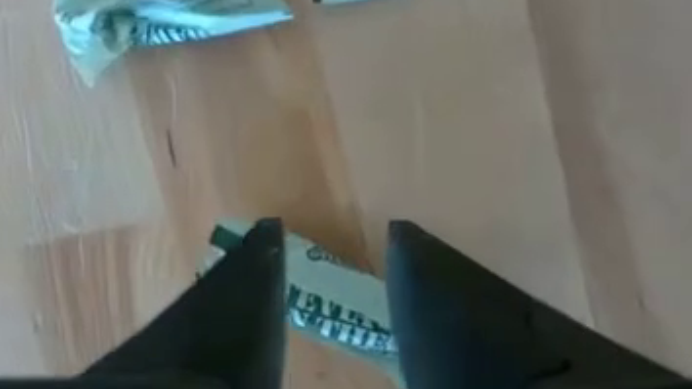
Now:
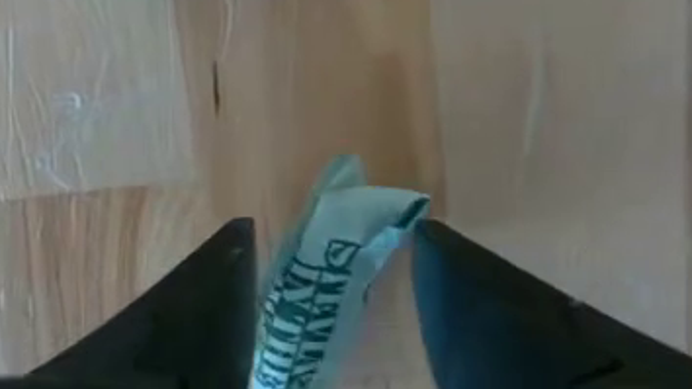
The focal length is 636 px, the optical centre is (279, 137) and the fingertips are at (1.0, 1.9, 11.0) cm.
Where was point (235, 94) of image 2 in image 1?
[185, 151]
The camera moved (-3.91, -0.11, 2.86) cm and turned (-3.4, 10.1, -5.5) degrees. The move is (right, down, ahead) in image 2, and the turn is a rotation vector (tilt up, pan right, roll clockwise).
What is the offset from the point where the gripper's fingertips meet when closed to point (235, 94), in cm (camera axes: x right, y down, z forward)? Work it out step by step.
In image 1: (185, 151)
Lens distortion: small
With the camera's turn undone = (185, 151) rotated by (3.4, -10.1, 5.5) degrees = (67, 98)
Disparity in x = 67 − 235 = -168 px
Pixels from centre = 67 − 279 = -212 px
Depth = (focal length × move right − pixels from centre × move ahead) / disparity = (636 × (-3.91) − (-212) × 2.86) / (-168) = (-2486.76 − (-606.32)) / (-168) = -1880.44 / (-168) = 11.2 cm
Right of the camera = (x − centre x) × depth / focal length = (235 − 279) × 11.2 / 636 = -0.8 cm
Down from the camera = (y − centre y) × depth / focal length = (94 − 137) × 11.2 / 636 = -0.8 cm
From the fingertips = (right, down, depth) − fingertips = (-0.8, -0.8, 11.2) − (1.0, 1.9, 11.0) = (-1.8, -2.7, 0.2) cm
Between the fingers? no
